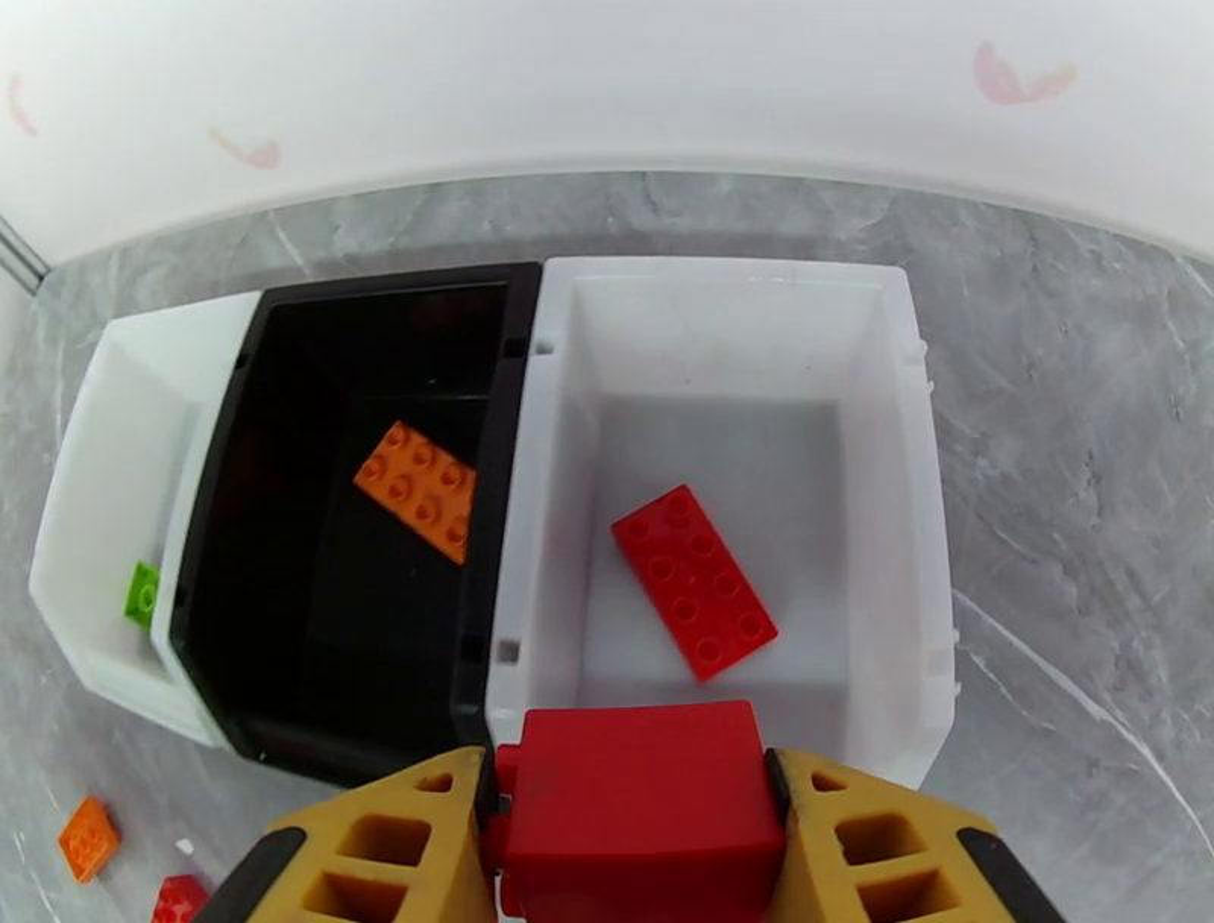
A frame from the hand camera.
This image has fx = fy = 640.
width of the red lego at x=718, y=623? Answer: 0.031 m
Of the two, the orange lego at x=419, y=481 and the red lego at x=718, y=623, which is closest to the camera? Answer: The red lego
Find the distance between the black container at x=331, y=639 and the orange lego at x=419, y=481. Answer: 0.079 m
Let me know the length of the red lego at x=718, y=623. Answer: 0.063 m
